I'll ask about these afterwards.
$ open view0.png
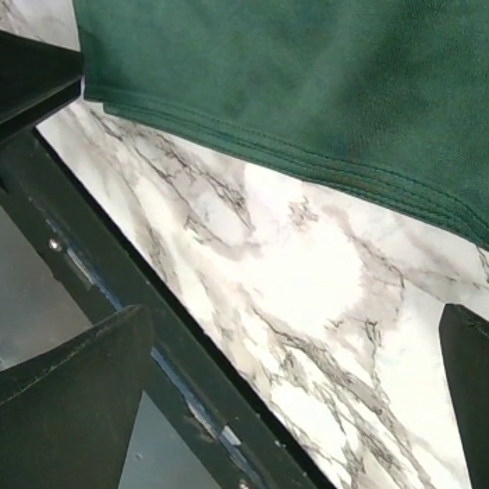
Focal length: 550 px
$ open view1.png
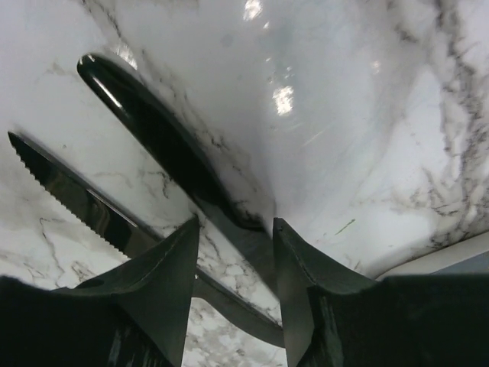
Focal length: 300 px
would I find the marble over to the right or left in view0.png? right
